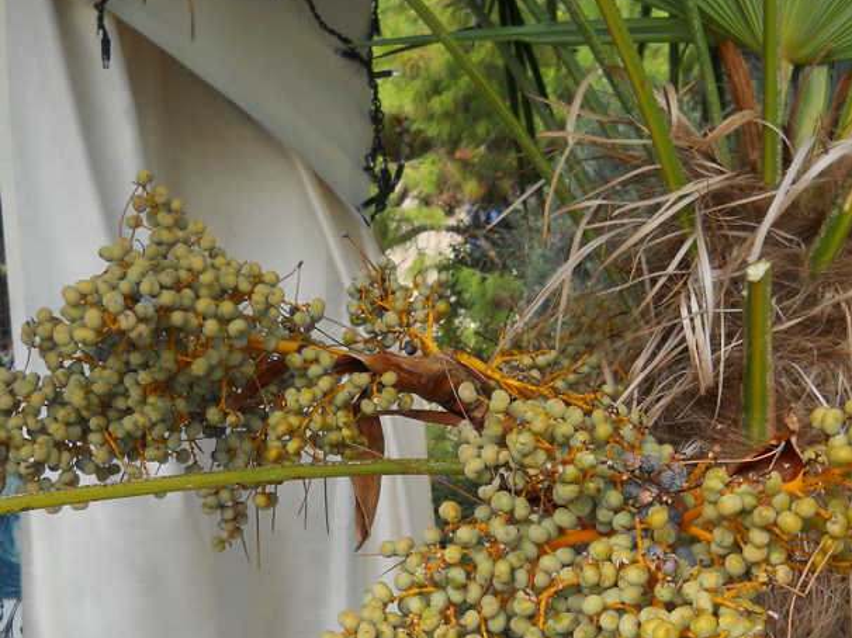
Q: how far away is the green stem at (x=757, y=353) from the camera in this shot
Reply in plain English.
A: Maybe 0.95 m.
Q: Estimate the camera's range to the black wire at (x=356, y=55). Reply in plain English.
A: Maybe 1.64 m.
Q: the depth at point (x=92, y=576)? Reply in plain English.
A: It's 1.43 m away.
